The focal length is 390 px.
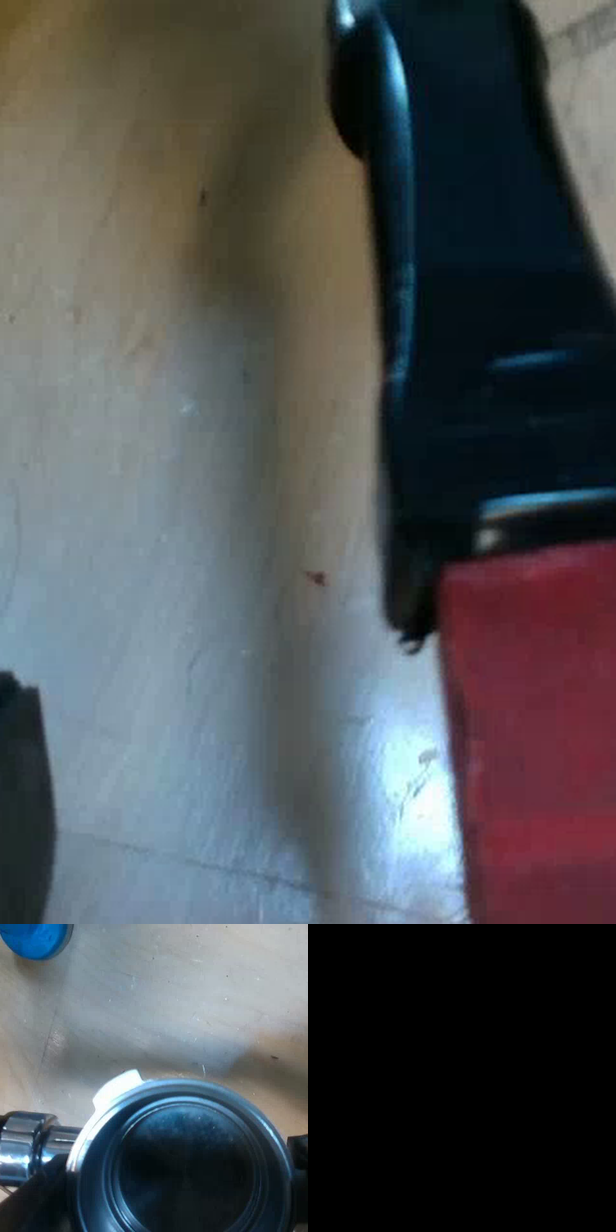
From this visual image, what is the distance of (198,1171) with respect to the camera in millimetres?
117

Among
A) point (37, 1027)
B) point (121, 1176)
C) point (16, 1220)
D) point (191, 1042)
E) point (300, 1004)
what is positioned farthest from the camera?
point (37, 1027)

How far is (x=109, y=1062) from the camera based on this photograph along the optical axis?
0.853 feet

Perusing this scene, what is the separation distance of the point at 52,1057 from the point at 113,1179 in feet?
0.581

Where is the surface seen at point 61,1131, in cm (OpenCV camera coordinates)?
(-3.1, 1.8, 13.3)

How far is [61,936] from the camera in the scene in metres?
0.253

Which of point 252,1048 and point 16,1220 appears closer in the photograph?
point 16,1220

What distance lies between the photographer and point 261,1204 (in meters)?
0.111

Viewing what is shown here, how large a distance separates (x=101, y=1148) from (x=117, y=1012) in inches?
6.26

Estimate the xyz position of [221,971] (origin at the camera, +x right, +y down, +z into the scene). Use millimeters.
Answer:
(39, -61, 225)

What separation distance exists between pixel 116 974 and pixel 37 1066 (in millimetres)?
88

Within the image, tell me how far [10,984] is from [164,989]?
115mm

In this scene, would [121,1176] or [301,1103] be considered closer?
[121,1176]

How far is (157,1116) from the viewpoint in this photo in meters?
0.115

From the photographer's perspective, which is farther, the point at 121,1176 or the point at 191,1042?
the point at 191,1042

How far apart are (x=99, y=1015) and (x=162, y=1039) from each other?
0.046 meters

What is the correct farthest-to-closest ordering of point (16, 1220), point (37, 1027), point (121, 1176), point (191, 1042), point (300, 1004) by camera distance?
point (37, 1027) > point (191, 1042) > point (300, 1004) > point (121, 1176) > point (16, 1220)

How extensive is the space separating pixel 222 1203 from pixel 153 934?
17.5 centimetres

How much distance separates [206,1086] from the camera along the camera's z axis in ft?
0.344

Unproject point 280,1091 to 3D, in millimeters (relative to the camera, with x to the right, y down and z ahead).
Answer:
(72, 7, 220)

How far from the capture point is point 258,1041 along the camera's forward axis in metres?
0.221

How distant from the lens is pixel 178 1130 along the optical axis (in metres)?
0.117

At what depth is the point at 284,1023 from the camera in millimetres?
215
